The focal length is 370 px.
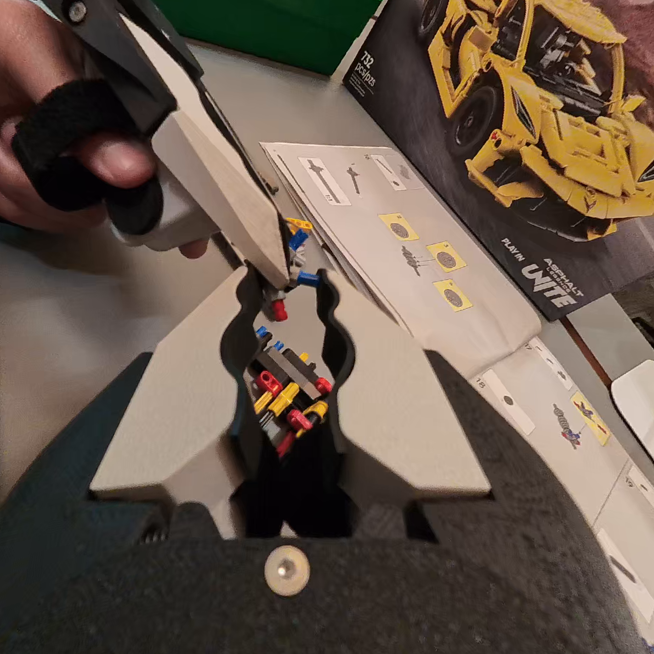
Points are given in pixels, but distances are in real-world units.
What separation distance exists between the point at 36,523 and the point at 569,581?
8.0cm

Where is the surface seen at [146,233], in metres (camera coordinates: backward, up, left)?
(-0.131, 0.035, 0.068)

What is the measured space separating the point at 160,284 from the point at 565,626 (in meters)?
0.215

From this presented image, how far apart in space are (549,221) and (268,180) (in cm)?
28.1

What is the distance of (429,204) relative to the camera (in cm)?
41.4

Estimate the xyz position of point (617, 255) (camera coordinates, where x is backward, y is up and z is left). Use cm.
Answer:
(-36.4, 6.7, -26.2)

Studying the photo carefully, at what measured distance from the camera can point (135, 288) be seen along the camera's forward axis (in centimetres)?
20.2

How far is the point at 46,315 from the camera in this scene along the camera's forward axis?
0.562 ft

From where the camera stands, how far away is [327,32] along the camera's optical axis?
1.317ft

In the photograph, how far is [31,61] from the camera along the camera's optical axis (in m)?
0.113

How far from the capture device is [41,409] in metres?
0.154

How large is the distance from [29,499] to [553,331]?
1.510 feet

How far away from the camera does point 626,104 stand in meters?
0.322

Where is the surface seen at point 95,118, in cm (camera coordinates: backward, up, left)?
(-11.1, 6.8, 7.6)

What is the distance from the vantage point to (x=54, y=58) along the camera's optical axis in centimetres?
11.5

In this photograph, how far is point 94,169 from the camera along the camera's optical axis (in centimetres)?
11.9
